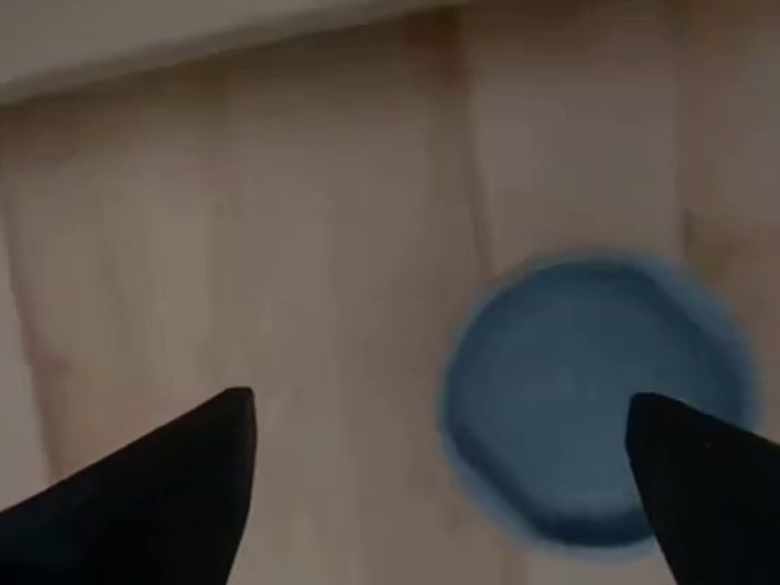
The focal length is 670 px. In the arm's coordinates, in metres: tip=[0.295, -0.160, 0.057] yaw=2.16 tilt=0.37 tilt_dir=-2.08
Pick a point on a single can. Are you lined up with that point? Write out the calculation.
Single can: at (598, 401)
Where the gripper would land: (476, 392)
Error right in the picture ~ 0.028 m
Error up in the picture ~ -0.002 m
Picture right, in the arm's axes = (cos(yaw), sin(yaw)) = (cos(2.16), sin(2.16)) = (-0.556, 0.831)
Picture up, in the arm's axes = (-sin(yaw), cos(yaw)) = (-0.831, -0.556)
Move = error right * picture right + error up * picture up = 0.028 * (-0.556, 0.831) + (-0.002) * (-0.831, -0.556) = (-0.014, 0.024) m
New position = tip + move = (0.295, -0.160) + (-0.014, 0.024) = (0.281, -0.136) m
Distance to move = sqrt((-0.014)**2 + 0.024**2) = 0.028 m
Lined up (within 0.02 m)? 0.028 >= 0.02, so no
